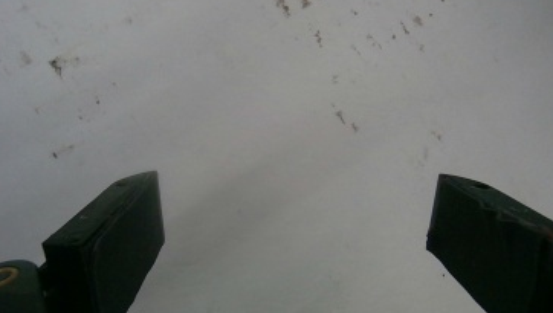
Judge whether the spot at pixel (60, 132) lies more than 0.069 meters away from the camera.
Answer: yes
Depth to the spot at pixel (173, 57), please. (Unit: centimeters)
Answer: 16.6 centimeters
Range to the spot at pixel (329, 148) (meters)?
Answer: 0.181 meters
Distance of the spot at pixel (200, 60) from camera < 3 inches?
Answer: no
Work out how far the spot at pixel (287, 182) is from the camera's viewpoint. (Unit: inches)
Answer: 6.9 inches
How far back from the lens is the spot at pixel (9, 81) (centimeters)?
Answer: 14.9 centimeters
